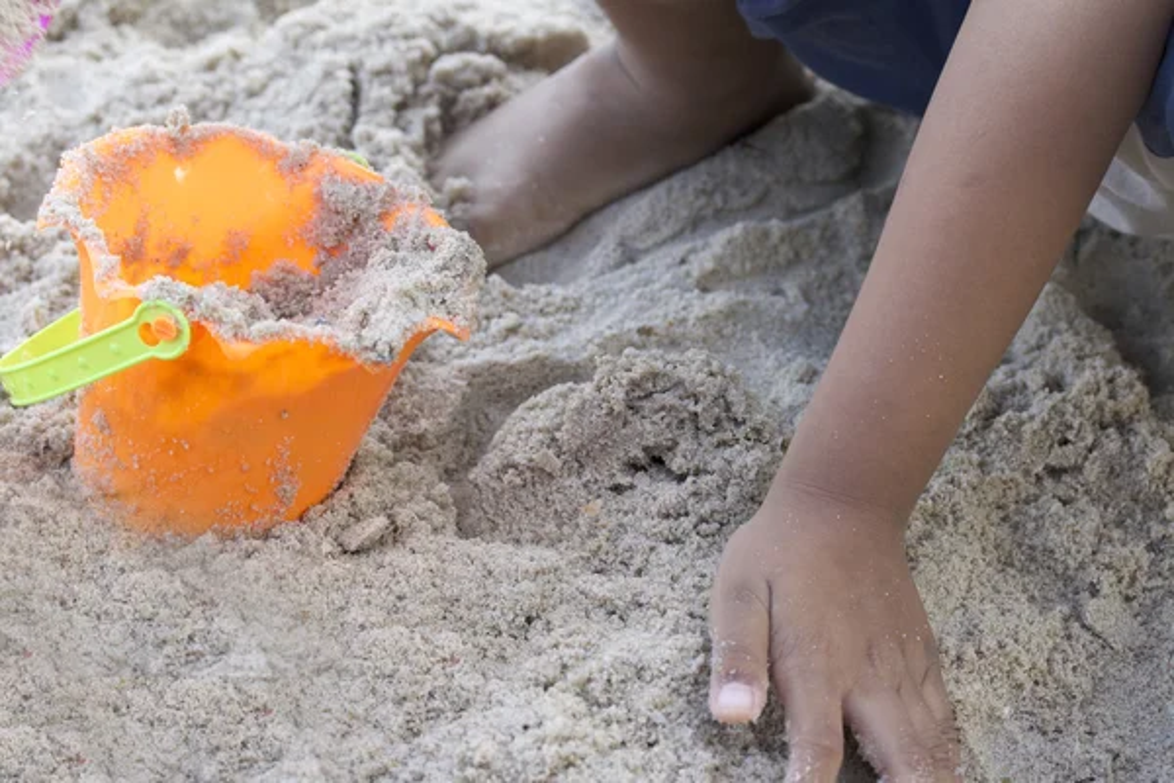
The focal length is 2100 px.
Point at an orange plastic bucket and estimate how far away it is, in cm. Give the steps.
Pixel: (222, 384)
Edge pixels: (198, 126), (253, 529)
Size in the image = √((253 - 198)² + (529 - 126)²) = 407 px
Physical size ≈ 13.5 cm
Distance = focal length × physical size / size in the image = 2100 × 13.5 / 407 = 69.7 cm
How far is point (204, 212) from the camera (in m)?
0.721
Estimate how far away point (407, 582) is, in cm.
69.4
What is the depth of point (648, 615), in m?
0.683
